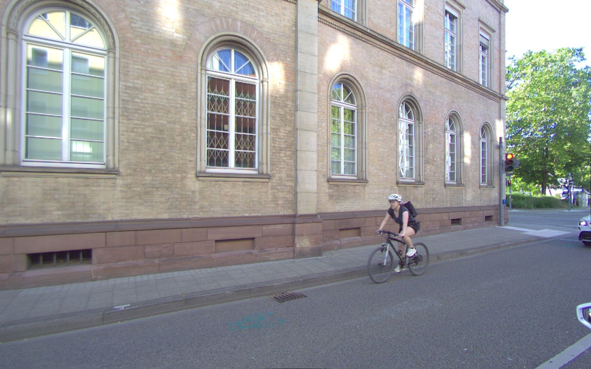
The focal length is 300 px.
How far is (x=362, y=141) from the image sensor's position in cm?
873

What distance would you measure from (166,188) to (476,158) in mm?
12813

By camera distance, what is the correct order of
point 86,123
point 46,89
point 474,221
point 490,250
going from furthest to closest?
point 474,221 > point 490,250 > point 86,123 > point 46,89

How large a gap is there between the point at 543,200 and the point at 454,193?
26708mm

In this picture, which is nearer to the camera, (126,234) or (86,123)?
(126,234)

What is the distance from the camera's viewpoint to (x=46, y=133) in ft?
17.9

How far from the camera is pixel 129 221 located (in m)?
5.35

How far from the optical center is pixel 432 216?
10879mm

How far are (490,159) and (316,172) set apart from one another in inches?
427

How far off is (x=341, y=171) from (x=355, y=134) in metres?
1.19

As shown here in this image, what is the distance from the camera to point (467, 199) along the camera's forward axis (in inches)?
504

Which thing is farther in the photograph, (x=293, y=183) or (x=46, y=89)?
(x=293, y=183)

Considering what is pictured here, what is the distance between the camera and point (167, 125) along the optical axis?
223 inches

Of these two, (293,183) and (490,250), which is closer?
(293,183)

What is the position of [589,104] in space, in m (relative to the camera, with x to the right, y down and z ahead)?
(30.62, -8.33, 31.81)

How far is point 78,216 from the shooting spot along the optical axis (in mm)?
5043

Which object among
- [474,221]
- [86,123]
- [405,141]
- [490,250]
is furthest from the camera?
[474,221]

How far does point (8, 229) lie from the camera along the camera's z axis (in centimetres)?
461

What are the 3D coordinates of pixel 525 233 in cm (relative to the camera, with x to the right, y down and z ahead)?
(814, 162, 1084)

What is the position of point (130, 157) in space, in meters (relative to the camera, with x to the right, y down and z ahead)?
(-2.98, -0.51, 5.41)

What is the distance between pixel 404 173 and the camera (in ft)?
34.9

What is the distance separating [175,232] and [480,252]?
7730 millimetres

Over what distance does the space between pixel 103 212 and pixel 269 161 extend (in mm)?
3222
